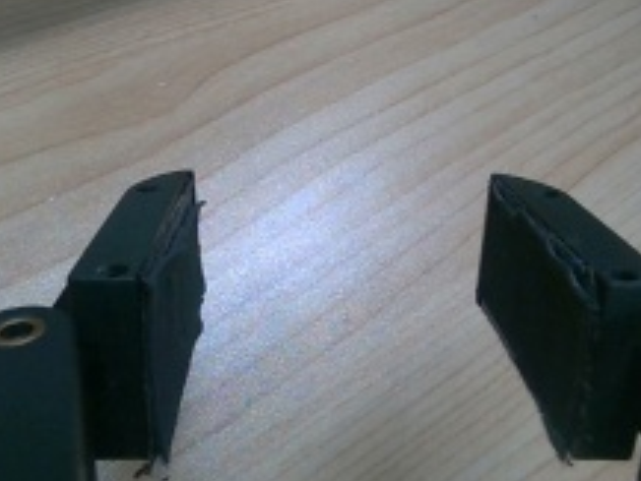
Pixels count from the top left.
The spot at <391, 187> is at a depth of 6.1 in.
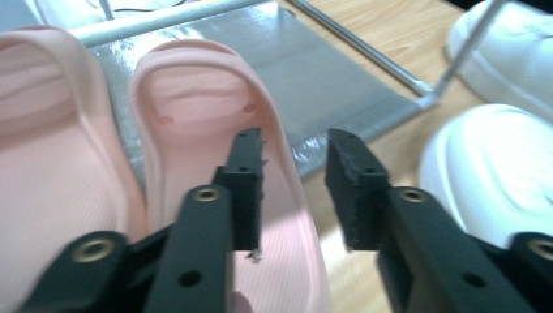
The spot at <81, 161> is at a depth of 6.9 in.
